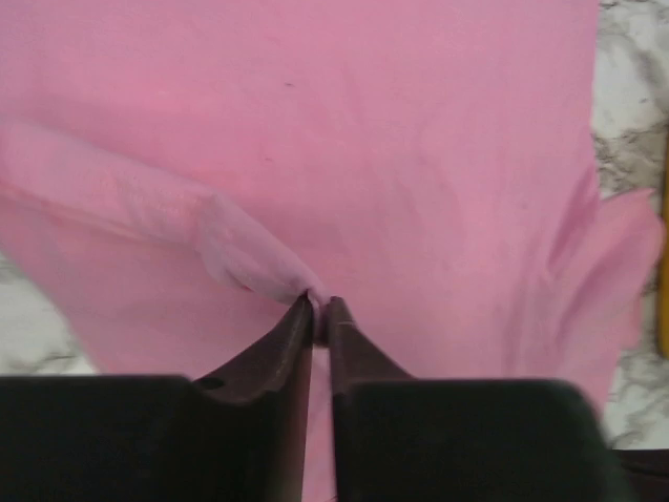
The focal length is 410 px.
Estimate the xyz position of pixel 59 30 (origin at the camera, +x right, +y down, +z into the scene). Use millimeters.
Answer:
(-146, -117, 219)

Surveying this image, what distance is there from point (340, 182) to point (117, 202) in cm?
13.8

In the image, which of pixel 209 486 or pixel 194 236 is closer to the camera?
pixel 209 486

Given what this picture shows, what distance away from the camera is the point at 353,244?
29.0 cm

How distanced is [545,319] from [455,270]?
11.1cm

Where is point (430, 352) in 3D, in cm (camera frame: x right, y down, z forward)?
(7.5, 7.9, 32.0)

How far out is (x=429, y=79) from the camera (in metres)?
0.302

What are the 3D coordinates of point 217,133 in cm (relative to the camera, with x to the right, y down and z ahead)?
(-7.1, -7.1, 25.1)

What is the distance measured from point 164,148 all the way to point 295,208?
8.7 cm

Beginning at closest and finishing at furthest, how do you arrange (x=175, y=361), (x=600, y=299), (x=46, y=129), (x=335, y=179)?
(x=46, y=129) → (x=175, y=361) → (x=335, y=179) → (x=600, y=299)

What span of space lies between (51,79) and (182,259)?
0.384 feet

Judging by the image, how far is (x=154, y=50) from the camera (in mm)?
236

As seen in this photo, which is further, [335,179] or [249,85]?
[335,179]

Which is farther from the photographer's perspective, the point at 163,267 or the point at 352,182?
the point at 352,182

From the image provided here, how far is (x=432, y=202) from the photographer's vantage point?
12.26 inches

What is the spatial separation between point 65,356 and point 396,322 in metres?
0.213

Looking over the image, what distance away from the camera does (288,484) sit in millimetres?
68

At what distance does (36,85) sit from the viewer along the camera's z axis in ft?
0.712

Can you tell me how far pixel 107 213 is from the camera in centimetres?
21.9

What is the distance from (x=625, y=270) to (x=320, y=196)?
324 millimetres

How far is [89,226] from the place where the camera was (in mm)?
228

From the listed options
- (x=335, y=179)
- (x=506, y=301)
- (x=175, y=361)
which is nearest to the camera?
(x=175, y=361)

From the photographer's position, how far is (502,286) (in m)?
0.342
